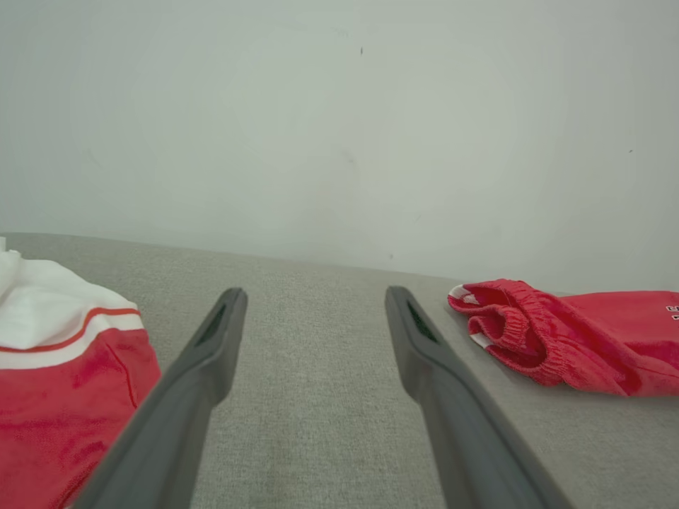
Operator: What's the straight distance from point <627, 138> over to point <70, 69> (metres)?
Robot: Best guess: 0.984 m.
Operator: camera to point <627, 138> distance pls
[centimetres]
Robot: 70.5 cm.
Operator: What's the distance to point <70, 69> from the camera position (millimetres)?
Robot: Roughly 479 mm.
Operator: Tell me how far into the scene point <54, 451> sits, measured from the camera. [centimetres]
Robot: It's 12.7 cm away.
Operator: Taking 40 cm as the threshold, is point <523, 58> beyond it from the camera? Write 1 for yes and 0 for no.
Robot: 1
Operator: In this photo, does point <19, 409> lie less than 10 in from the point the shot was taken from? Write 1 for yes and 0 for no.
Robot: 1
